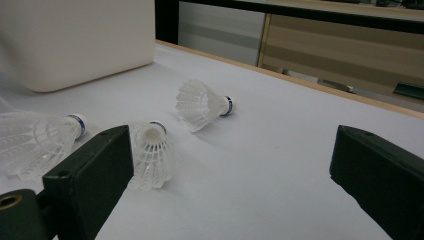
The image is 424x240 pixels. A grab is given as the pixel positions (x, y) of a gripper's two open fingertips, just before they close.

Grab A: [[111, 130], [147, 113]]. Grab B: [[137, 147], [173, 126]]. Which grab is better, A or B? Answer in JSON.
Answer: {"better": "B", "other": "misses"}

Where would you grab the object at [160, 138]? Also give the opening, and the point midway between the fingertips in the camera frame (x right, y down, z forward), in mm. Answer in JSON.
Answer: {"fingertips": [[139, 149], [163, 122]], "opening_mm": 56, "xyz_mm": [-68, 17, 249]}

